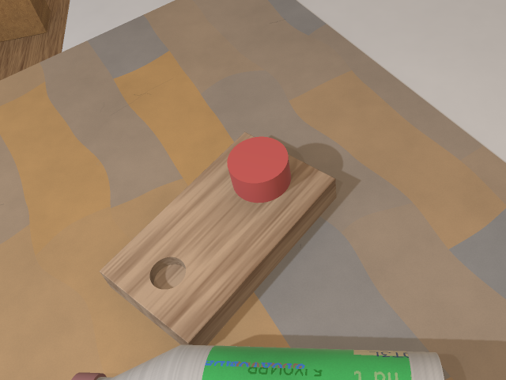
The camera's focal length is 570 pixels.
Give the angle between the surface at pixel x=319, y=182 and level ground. about 0 degrees
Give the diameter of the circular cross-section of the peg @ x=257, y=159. about 4.3cm
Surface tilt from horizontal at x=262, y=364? about 25 degrees
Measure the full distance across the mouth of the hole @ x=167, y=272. about 2.5cm
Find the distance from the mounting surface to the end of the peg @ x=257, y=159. about 2.2cm
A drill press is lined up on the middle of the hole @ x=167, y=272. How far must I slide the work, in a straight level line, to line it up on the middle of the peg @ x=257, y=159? about 9.7cm
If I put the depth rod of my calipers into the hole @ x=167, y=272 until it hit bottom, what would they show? about 1.0cm
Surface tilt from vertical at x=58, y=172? about 90 degrees
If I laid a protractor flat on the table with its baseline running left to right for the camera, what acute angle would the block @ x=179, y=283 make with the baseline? about 50 degrees
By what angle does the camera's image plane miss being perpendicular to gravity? about 39 degrees
